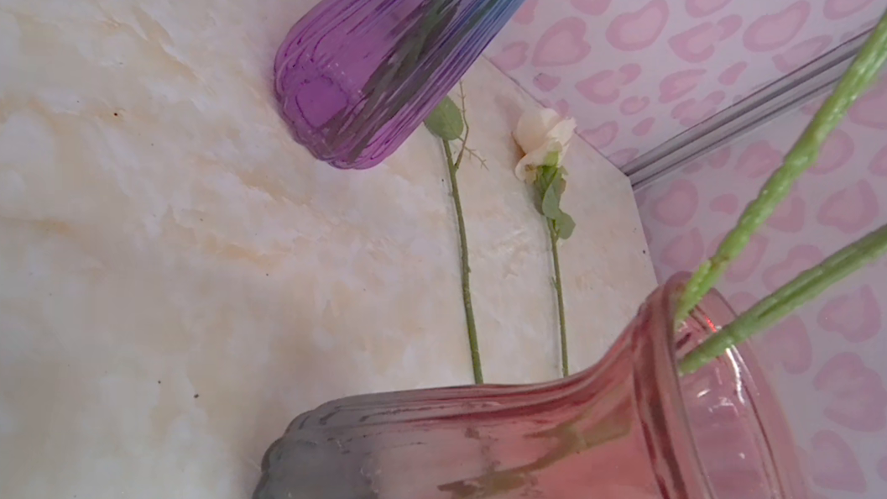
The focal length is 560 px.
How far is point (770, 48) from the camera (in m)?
0.727
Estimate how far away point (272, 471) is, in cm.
27.6
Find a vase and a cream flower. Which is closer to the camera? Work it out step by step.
Vase: at (429, 498), depth ≈ 21.7 cm
Cream flower: at (546, 131), depth ≈ 59.9 cm
Depths: 21.7 < 59.9
Answer: vase
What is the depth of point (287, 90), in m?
0.383
